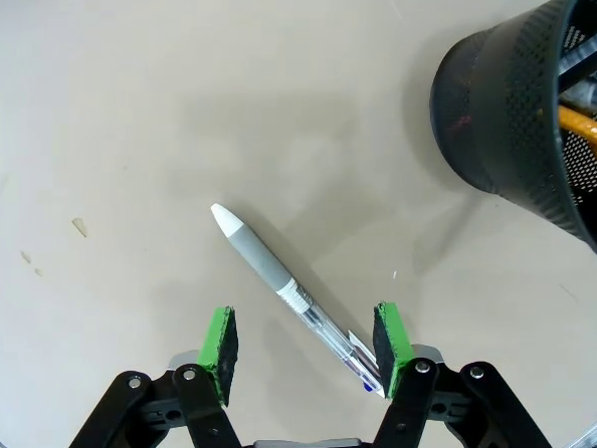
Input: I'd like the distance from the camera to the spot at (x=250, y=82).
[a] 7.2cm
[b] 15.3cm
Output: [b] 15.3cm
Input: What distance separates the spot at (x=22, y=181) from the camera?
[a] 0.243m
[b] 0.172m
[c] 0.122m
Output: [b] 0.172m
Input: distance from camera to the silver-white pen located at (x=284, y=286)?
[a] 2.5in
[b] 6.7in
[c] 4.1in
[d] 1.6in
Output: [b] 6.7in
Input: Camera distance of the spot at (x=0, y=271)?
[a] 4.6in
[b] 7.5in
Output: [b] 7.5in
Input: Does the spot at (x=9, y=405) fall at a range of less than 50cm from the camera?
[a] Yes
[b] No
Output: [a] Yes
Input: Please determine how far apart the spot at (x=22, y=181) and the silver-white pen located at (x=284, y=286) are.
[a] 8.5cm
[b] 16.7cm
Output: [b] 16.7cm
